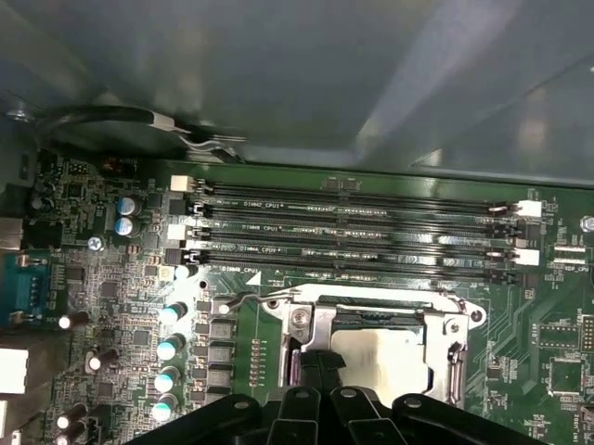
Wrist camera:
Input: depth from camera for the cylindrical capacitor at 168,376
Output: ~15.8 centimeters
